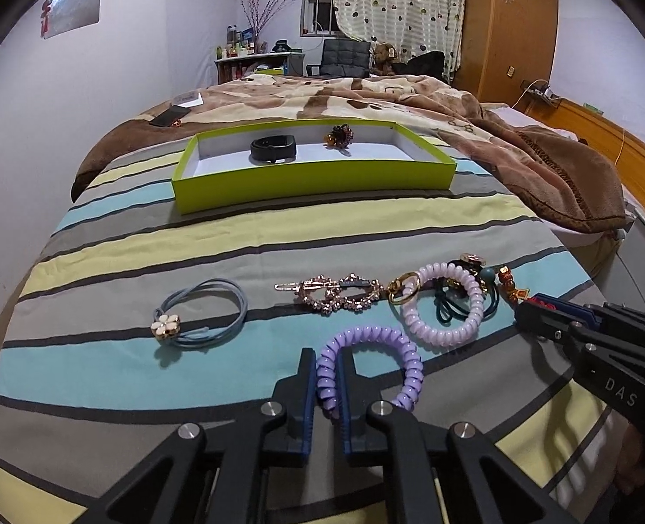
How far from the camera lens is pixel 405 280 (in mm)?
159

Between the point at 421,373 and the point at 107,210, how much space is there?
32.5cm

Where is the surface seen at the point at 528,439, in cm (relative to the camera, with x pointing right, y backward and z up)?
(10.7, -8.5, -8.8)

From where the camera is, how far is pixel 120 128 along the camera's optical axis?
23.16 inches

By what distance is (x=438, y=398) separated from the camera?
0.110m

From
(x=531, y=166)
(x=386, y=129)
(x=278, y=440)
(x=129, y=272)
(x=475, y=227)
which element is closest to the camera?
(x=278, y=440)

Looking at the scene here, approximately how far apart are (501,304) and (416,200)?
0.415 feet

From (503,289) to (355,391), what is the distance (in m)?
0.147

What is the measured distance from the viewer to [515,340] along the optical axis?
13.3 centimetres

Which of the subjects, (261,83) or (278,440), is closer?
(278,440)

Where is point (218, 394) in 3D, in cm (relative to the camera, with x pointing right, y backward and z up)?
(-4.9, -10.8, -6.1)

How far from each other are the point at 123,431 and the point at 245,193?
0.636 ft

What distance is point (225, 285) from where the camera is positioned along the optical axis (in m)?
0.156

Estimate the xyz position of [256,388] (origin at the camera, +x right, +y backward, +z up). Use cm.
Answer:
(-3.1, -11.2, -5.8)

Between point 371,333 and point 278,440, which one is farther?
point 371,333

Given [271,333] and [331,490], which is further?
[271,333]

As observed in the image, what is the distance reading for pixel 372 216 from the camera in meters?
0.215

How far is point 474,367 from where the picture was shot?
0.121 metres

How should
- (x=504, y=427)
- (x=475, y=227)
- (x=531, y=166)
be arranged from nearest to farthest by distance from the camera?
(x=504, y=427), (x=475, y=227), (x=531, y=166)

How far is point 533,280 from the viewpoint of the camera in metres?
0.175

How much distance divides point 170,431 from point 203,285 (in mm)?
90

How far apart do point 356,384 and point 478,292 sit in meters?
0.100

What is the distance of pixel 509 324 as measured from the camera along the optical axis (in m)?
0.143
